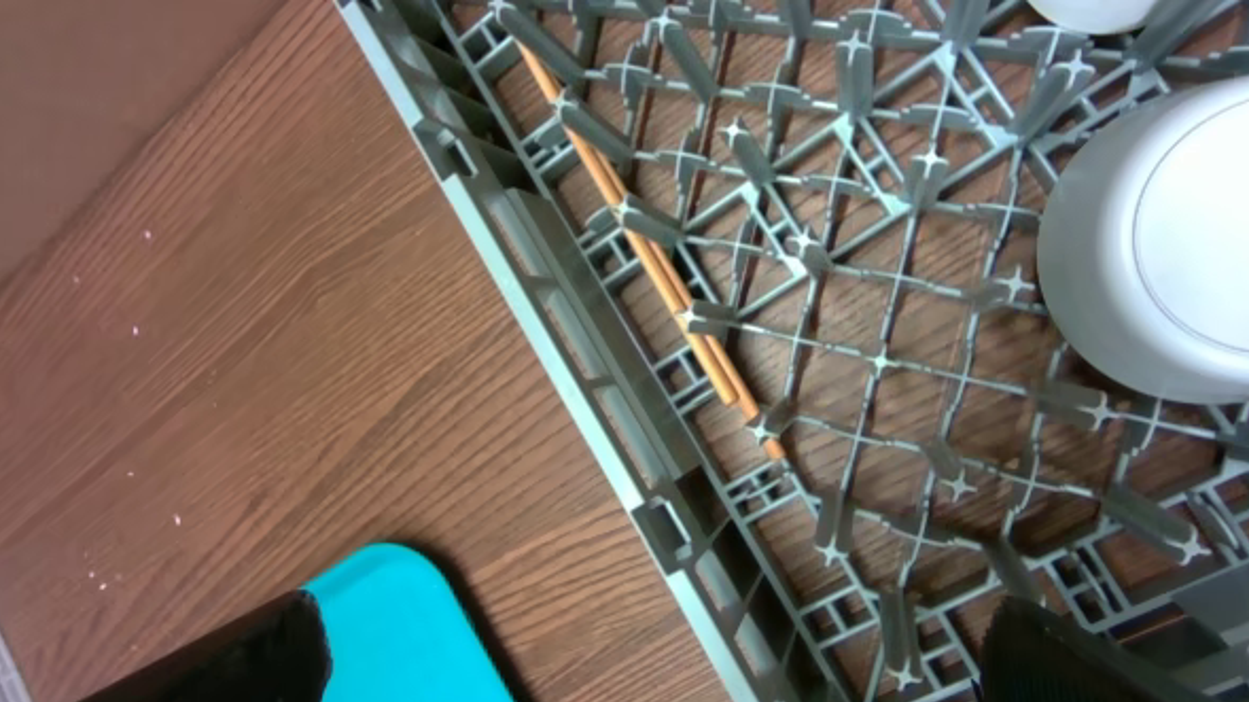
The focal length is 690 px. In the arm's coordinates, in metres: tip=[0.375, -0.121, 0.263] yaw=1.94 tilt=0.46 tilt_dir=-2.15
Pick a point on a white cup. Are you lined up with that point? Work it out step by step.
White cup: pixel (1207, 213)
Where the gripper would land: (798, 417)
Error right in the image ≈ 0.123 m
Error up in the image ≈ 0.077 m
Image right, in the arm's axes = (cos(yaw), sin(yaw)) = (cos(1.94), sin(1.94)) = (-0.361, 0.933)
Image up, in the arm's axes = (-sin(yaw), cos(yaw)) = (-0.933, -0.361)
Move = error right × image right + error up × image up = 0.123 × (-0.361, 0.933) + 0.077 × (-0.933, -0.361) = (-0.116, 0.087) m
Goal = tip + move = (0.375, -0.121) + (-0.116, 0.087) = (0.259, -0.034) m
Distance to move = √((-0.116)² + 0.087²) = 0.145 m
Lined up (within 0.02 m)? 0.145 ≥ 0.02, so no
